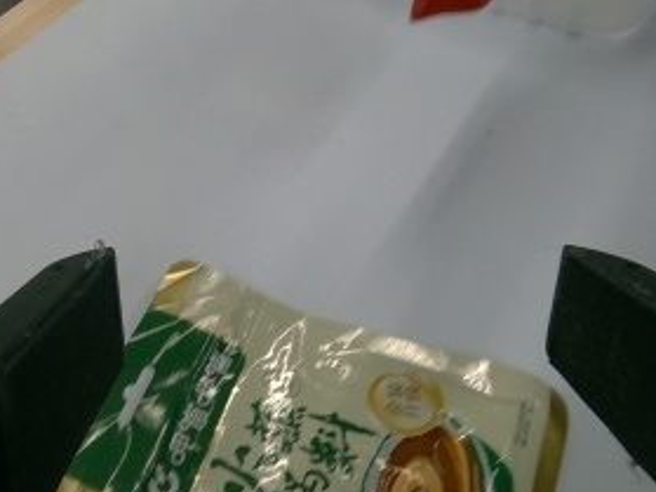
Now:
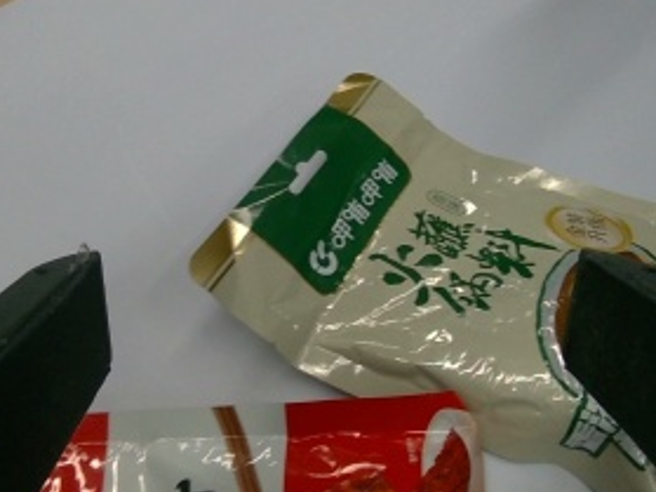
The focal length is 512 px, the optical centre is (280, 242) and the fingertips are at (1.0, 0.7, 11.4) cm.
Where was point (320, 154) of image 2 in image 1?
[148, 370]
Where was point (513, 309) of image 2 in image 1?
out of view
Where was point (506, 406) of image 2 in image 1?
out of view
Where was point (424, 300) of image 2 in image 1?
out of view
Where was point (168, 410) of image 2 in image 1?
out of view
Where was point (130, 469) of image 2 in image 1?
out of view
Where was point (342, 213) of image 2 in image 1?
[178, 424]
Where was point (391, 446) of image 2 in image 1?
out of view
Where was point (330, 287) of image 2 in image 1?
out of view
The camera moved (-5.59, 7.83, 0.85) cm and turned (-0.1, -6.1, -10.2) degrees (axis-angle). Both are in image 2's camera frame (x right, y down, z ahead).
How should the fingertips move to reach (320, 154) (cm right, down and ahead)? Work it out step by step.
In image 1: (148, 370)
Lens distortion: small
Corrected for the turn = (148, 370) rotated by (0.1, 6.1, 10.2) degrees = (185, 346)
Parallax in y = 346 − 154 = 192 px
Pixels from centre = 346 − 242 = 104 px
Depth = (focal length × move down − pixels from centre × move ahead) / parallax = (512 × 7.83 − 104 × 0.85) / 192 = (4008.96 − 88.4) / 192 = 3920.56 / 192 = 20.4 cm
Right of the camera = (x − centre x) × depth / focal length = (320 − 280) × 20.4 / 512 = 1.6 cm
Down from the camera = (y − centre y) × depth / focal length = (154 − 242) × 20.4 / 512 = -3.5 cm
From the fingertips = (right, down, depth) − fingertips = (1.6, -3.5, 20.4) − (1.0, 0.7, 11.4) = (0.6, -4.2, 9.0) cm
Between the fingers? no
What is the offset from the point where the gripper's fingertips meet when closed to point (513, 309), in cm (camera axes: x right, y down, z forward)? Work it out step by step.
In image 1: out of view, so can't triangulate
Depth ≈ 16.9 cm
Right of the camera = (x − centre x) × depth / focal length = (513 − 280) × 16.9 / 512 = 7.7 cm
Down from the camera = (y − centre y) × depth / focal length = (309 − 242) × 16.9 / 512 = 2.2 cm
From the fingertips = (right, down, depth) − fingertips = (7.7, 2.2, 16.9) − (1.0, 0.7, 11.4) = (6.7, 1.5, 5.5) cm
Between the fingers? no
